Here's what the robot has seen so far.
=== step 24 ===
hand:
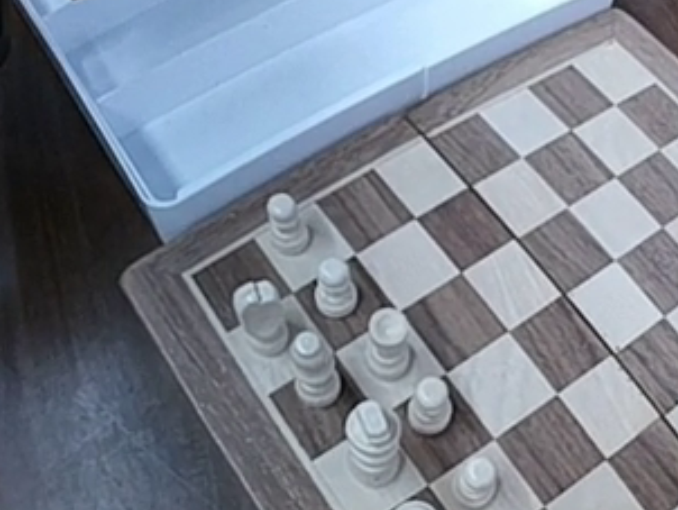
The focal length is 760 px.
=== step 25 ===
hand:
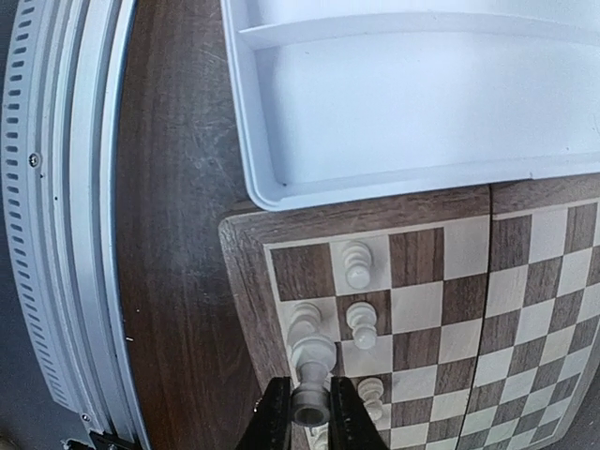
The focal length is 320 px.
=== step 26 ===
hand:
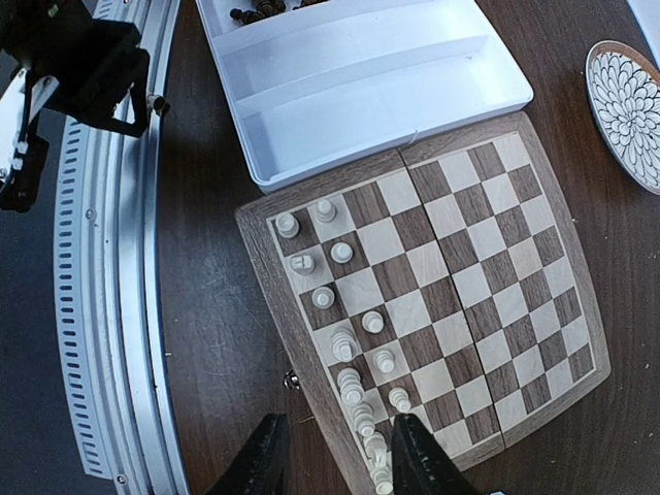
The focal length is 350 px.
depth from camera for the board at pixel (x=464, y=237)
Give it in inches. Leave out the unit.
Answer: 10.8
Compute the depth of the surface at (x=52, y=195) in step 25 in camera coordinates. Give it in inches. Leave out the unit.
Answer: 7.2
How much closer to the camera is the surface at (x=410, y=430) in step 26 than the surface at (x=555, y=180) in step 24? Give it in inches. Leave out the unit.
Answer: 9.4
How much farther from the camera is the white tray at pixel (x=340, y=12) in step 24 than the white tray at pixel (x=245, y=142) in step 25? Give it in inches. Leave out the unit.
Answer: 10.5
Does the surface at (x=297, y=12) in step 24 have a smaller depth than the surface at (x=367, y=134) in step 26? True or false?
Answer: False
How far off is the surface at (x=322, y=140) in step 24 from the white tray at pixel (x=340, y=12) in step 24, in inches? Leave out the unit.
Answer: 4.1
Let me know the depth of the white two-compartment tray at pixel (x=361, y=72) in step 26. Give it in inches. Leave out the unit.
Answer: 11.7
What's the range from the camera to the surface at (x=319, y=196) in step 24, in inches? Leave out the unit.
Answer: 12.6
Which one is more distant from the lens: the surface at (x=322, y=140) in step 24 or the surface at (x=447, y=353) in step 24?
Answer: surface at (x=322, y=140) in step 24
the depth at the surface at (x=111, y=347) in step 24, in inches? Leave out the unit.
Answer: 12.5
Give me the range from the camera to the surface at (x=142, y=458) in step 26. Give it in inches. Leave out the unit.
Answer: 10.6
